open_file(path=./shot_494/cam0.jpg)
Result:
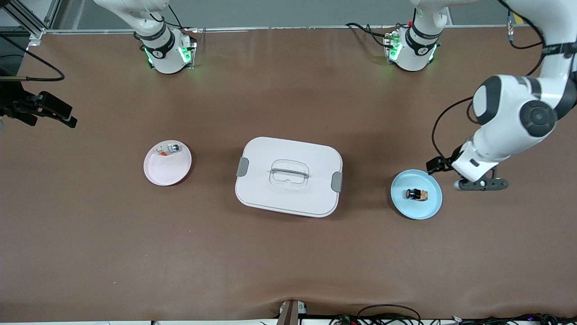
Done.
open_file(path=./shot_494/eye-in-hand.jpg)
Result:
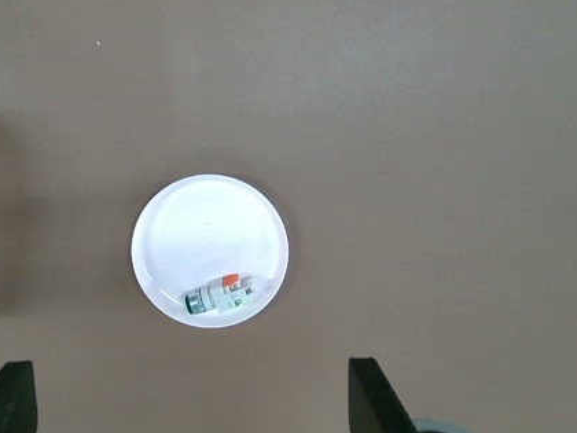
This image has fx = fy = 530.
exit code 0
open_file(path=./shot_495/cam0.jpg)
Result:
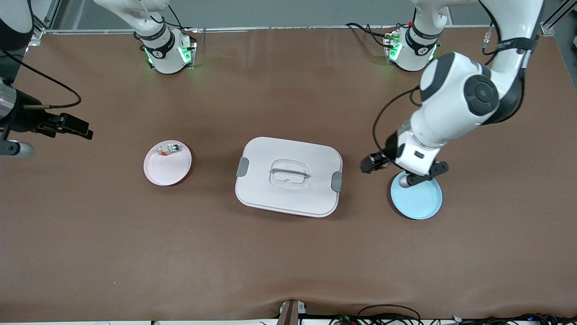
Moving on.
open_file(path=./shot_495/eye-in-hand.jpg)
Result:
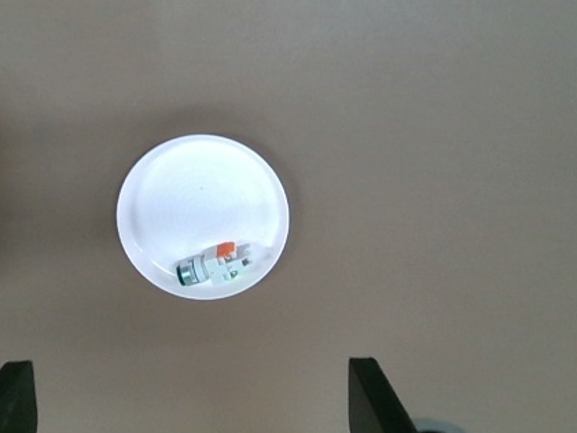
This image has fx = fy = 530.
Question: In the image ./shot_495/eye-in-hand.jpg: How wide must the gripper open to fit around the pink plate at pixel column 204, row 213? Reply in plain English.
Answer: Maybe 0.185 meters.

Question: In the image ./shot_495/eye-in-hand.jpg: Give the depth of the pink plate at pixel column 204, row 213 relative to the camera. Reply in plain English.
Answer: It's about 0.579 meters away.

